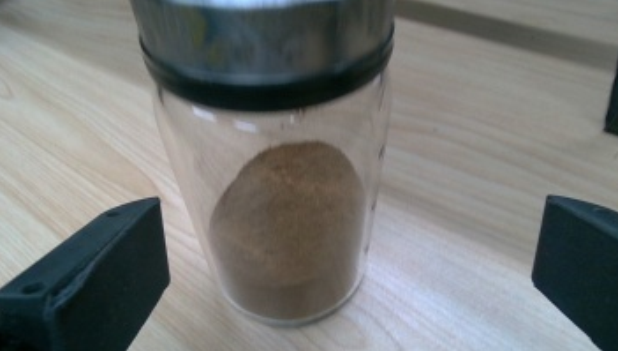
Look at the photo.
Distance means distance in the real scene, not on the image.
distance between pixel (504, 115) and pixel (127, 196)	19.3 centimetres
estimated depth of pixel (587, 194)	16.4 centimetres
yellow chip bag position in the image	Not in this picture
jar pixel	(286, 223)
